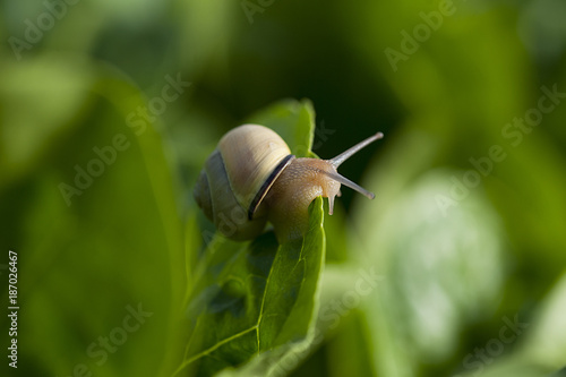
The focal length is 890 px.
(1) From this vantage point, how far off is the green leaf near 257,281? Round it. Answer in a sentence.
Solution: It's 15 cm away.
